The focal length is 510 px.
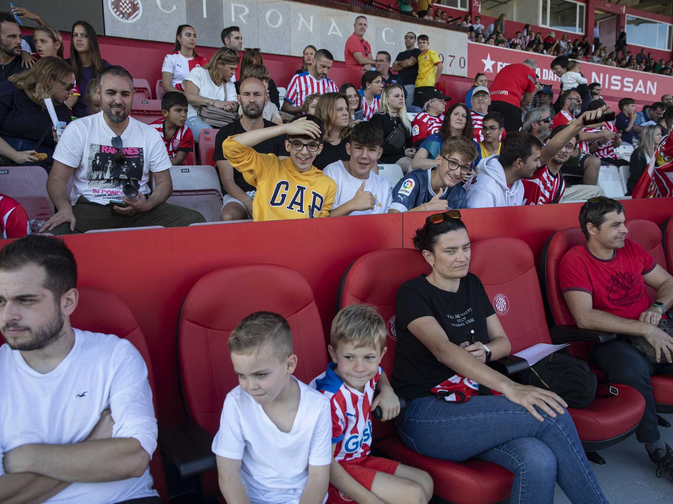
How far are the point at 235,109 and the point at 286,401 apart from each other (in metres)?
3.67

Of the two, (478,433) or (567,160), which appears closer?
(478,433)

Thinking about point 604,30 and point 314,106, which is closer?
point 314,106

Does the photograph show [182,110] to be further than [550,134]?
No

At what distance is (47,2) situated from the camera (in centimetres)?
629

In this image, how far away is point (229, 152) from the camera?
2472mm

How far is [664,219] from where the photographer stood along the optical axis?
144 inches

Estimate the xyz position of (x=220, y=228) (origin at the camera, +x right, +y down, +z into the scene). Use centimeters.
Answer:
(-44, -9, 194)

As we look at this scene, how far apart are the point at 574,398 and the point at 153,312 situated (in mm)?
1634

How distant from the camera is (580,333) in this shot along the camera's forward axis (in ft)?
7.71

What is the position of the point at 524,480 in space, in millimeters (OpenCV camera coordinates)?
(606, 737, 1619)

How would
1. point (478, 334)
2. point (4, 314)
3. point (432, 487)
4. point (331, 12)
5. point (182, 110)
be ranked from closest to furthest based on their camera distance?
point (4, 314) → point (432, 487) → point (478, 334) → point (182, 110) → point (331, 12)

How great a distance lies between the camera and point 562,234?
277 centimetres

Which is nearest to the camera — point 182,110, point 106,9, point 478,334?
point 478,334

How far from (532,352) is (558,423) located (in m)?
0.61

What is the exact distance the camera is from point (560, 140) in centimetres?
328

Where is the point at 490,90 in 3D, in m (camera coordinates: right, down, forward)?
(1.95, -2.06, 6.38)

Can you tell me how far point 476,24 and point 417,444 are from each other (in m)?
13.5

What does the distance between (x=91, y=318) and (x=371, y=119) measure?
4021 mm

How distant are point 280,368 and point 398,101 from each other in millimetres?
3980

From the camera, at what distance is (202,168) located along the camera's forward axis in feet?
12.2

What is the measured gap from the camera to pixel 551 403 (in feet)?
5.70

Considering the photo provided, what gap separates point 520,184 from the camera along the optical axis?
3.42m
